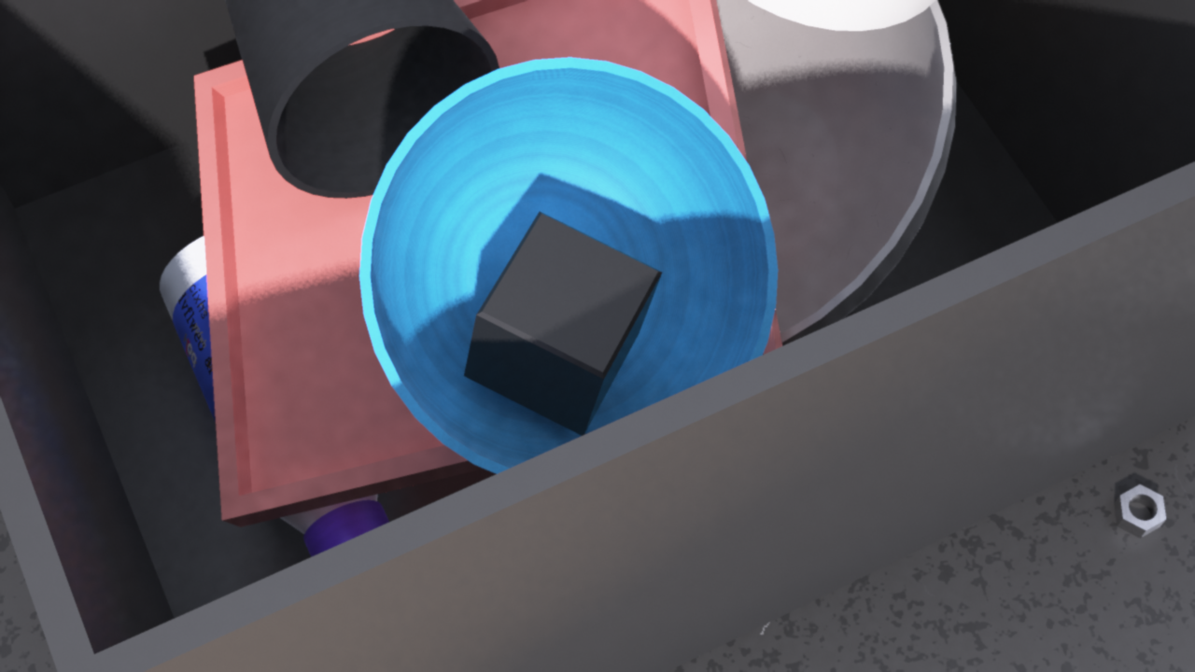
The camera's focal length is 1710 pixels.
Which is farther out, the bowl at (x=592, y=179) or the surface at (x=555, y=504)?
the bowl at (x=592, y=179)

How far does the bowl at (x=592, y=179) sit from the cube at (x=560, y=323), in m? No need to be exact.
about 0.07 meters

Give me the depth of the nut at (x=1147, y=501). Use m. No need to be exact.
about 0.64 meters

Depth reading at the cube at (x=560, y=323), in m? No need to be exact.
about 0.49 meters

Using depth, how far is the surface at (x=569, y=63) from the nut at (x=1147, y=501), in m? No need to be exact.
about 0.29 meters

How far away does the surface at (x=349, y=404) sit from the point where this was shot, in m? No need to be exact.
about 0.59 meters

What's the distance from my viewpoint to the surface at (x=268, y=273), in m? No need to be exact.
about 0.62 meters

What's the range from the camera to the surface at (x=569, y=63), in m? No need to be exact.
about 0.50 meters

